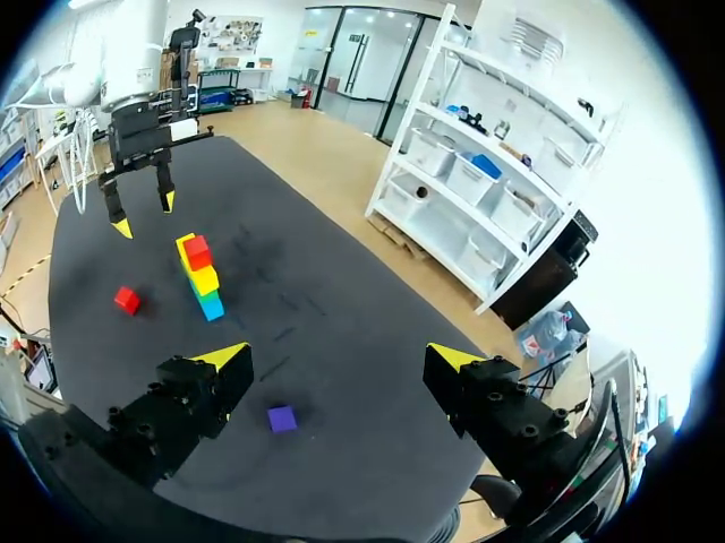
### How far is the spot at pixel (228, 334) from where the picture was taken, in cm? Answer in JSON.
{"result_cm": 31.1}

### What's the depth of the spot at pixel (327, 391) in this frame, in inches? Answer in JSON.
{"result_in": 11.8}

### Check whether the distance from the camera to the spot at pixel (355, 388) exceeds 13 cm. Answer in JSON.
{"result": true}

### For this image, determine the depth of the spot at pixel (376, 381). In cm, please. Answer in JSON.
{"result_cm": 32.8}

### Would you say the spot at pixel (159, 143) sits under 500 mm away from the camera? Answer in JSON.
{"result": true}

